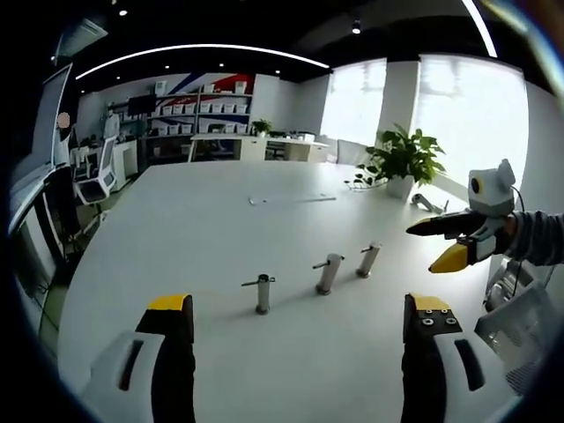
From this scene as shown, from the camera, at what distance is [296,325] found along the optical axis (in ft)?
0.68

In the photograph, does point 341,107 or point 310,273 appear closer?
point 310,273

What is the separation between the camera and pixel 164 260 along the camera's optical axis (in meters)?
0.26

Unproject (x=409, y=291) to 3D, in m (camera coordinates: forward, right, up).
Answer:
(0.275, 0.210, -0.138)

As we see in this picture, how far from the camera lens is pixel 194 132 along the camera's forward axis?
4.18 meters

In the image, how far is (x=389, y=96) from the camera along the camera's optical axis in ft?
7.46

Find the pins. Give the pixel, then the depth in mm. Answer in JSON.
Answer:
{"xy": [328, 274], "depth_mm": 246}

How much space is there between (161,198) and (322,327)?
0.54m

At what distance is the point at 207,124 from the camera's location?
426.3 cm

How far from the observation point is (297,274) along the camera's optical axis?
295 mm

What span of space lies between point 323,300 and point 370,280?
10.4cm

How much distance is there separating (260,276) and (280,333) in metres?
0.08

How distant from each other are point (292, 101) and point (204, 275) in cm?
593.5

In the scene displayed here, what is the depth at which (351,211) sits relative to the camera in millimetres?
568

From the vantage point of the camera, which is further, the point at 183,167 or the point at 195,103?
the point at 195,103

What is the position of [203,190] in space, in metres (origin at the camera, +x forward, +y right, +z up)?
(0.554, -0.297, 0.081)

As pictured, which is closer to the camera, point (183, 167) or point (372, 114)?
point (183, 167)

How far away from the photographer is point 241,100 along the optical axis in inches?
172.25
